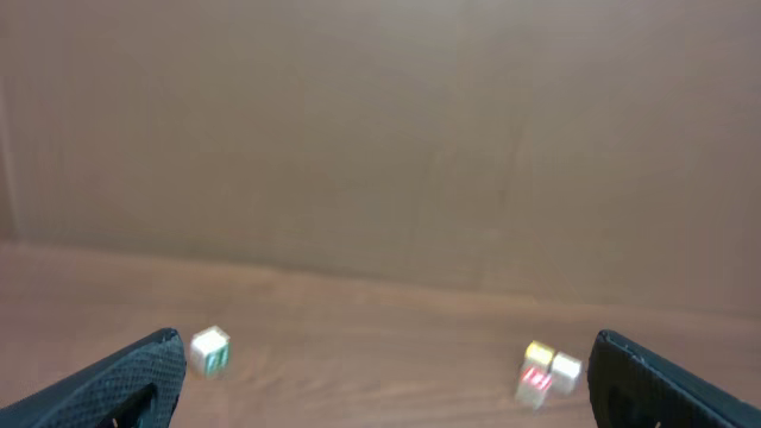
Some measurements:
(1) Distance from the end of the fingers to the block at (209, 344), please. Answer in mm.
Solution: I'd put it at 388 mm.
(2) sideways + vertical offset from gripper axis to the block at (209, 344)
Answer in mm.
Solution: You'd move 188 mm left and 239 mm down.
